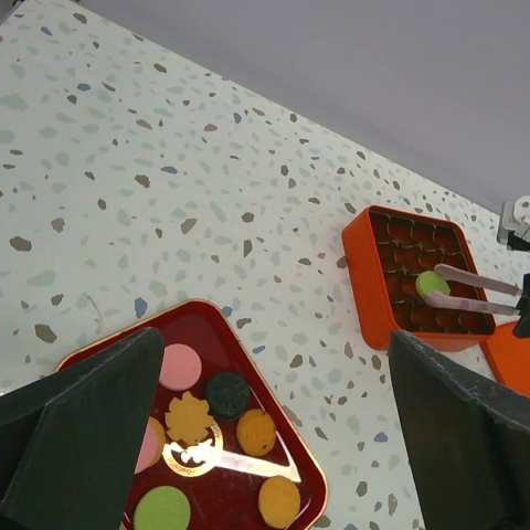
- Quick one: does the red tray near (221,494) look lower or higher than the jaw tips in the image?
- lower
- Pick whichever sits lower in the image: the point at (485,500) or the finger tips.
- the point at (485,500)
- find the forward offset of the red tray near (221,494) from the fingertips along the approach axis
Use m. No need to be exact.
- approximately 0.02 m
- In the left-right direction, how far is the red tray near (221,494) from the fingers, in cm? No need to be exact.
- 6 cm left
